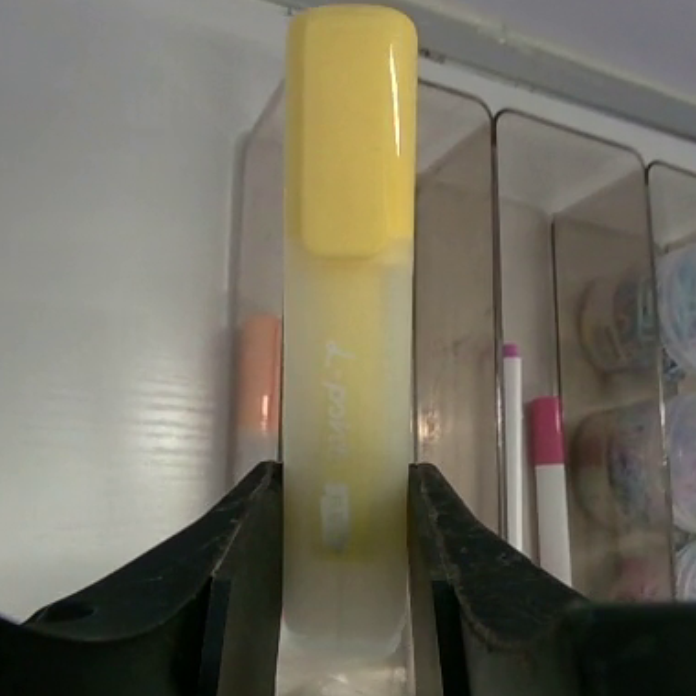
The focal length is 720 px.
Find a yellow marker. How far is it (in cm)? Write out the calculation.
Pixel: (352, 81)
Opposite edges: (343, 650), (352, 6)
Size in the image = sqrt((352 - 343)^2 + (650 - 6)^2) = 644 px
Actual size ≈ 11.5 cm
Distance = focal length * actual size / size in the image = 720 * 11.5 / 644 = 12.9 cm
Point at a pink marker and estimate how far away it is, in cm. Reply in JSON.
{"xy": [546, 447], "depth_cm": 31.2}
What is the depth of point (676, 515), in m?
0.287
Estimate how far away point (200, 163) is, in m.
0.270
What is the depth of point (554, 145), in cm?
29.1
